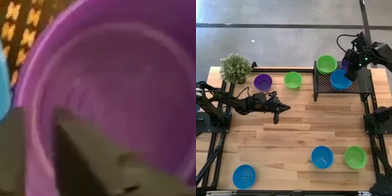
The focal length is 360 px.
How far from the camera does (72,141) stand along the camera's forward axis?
0.081 meters

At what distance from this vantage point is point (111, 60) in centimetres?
19.8

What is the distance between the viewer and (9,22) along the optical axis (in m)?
0.182

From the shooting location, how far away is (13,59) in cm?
18.6

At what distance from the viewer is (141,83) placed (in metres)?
0.206

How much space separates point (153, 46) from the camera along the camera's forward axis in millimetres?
203

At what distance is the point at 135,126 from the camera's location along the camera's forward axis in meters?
0.207

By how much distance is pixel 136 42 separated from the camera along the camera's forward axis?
19.9 centimetres

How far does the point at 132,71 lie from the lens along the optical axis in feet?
0.668

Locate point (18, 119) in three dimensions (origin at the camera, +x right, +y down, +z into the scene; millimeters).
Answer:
(-21, 6, 91)
